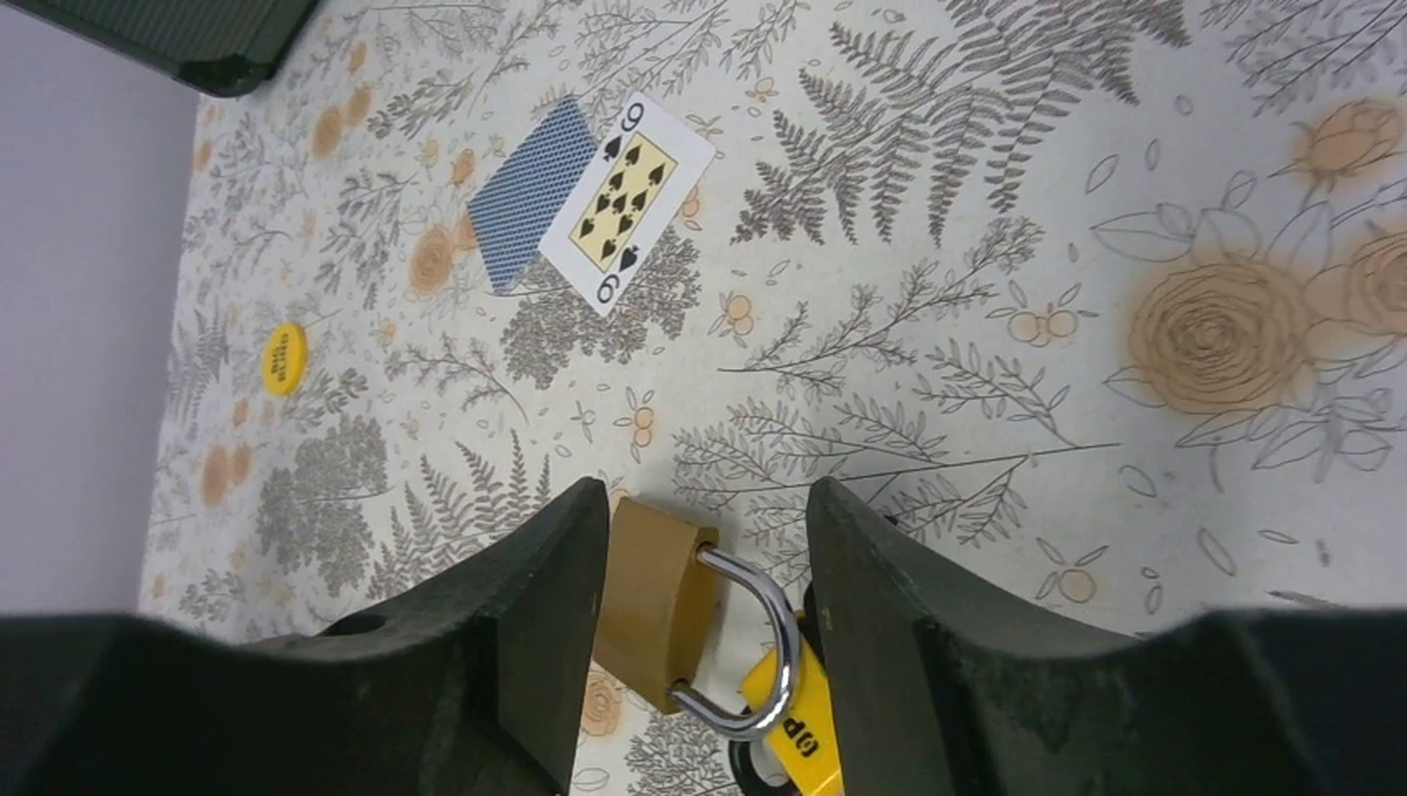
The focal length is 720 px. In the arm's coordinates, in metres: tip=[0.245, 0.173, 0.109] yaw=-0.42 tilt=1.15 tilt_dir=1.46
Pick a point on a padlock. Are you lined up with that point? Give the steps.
Padlock: pixel (666, 563)
Where the gripper would land if lowered straight down: (893, 508)
Gap right in the picture ≈ -0.072 m
Gap up in the picture ≈ -0.018 m
Picture right, in the arm's axes = (cos(yaw), sin(yaw)) = (cos(-0.42), sin(-0.42)) = (0.913, -0.408)
Picture up, in the arm's axes = (-sin(yaw), cos(yaw)) = (0.408, 0.913)
Move = gap right * picture right + gap up * picture up = -0.072 * (0.913, -0.408) + (-0.018) * (0.408, 0.913) = (-0.073, 0.013) m
New position = tip + move = (0.245, 0.173) + (-0.073, 0.013) = (0.172, 0.186) m
Length of the move = sqrt((-0.073)^2 + 0.013^2) = 0.074 m
Lined up (within 0.02 m)? 0.074 >= 0.02, so no
